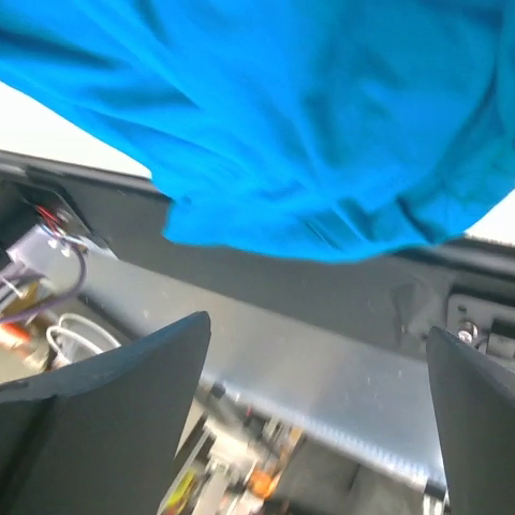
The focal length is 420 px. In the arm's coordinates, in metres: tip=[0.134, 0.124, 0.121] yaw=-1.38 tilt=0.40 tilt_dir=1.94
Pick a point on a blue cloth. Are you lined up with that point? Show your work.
Blue cloth: pixel (325, 129)
Spot straight below the gripper: (401, 126)
Gap right in the image ≈ -0.041 m
Gap up in the image ≈ -0.013 m
Image right, in the arm's axes = (cos(yaw), sin(yaw)) = (cos(-1.38), sin(-1.38)) = (0.190, -0.982)
Image up, in the arm's axes = (-sin(yaw), cos(yaw)) = (0.982, 0.190)
Move = gap right × image right + gap up × image up = -0.041 × (0.190, -0.982) + (-0.013) × (0.982, 0.190) = (-0.021, 0.038) m
Target = tip + move = (0.134, 0.124) + (-0.021, 0.038) = (0.113, 0.162) m
Length of the move = √((-0.021)² + 0.038²) = 0.043 m
Lined up (within 0.02 m)? 0.043 ≥ 0.02, so no
